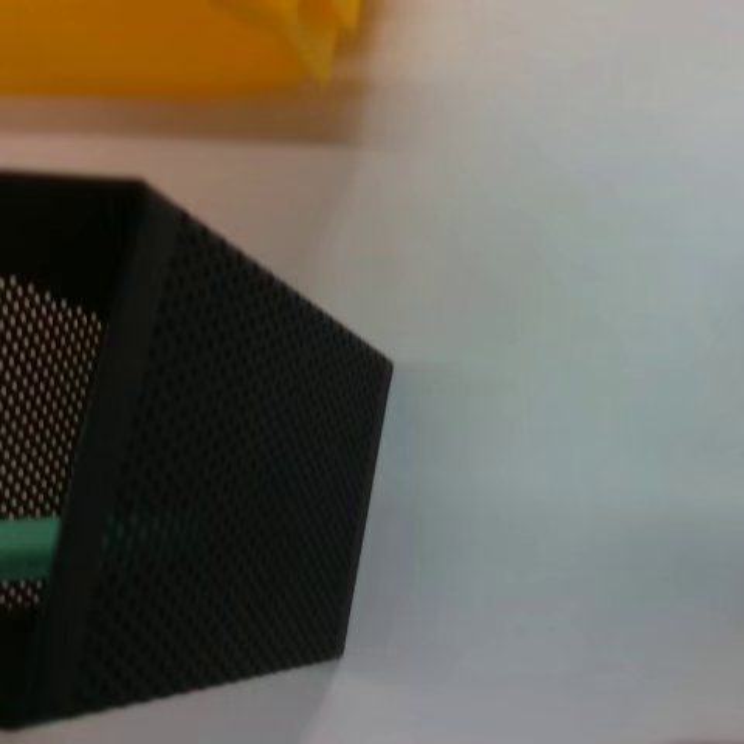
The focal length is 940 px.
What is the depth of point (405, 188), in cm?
24.4
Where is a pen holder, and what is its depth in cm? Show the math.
Pixel: (219, 467)
Opposite edges: (196, 220), (196, 690)
Size in the image = 690 - 220 = 470 px
True size ~ 7.8 cm
Depth = focal length * true size / size in the image = 940 * 7.8 / 470 = 15.6 cm
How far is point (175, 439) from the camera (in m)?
0.15
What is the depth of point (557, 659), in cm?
20.9
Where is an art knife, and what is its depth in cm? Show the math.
Pixel: (28, 546)
Opposite edges: (30, 518), (30, 580)
Size in the image = 580 - 518 = 62 px
True size ~ 1.2 cm
Depth = focal length * true size / size in the image = 940 * 1.2 / 62 = 18.2 cm
